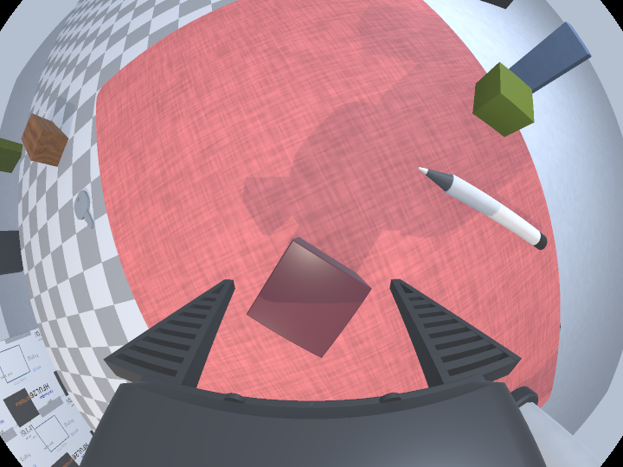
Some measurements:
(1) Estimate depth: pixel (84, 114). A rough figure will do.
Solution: 6 inches
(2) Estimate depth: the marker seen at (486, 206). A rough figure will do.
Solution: 5 inches
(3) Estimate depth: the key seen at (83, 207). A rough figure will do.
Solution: 5 inches
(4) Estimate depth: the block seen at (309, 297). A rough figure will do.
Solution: 4 inches
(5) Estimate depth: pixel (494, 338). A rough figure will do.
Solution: 6 inches
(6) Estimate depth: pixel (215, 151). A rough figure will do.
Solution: 6 inches
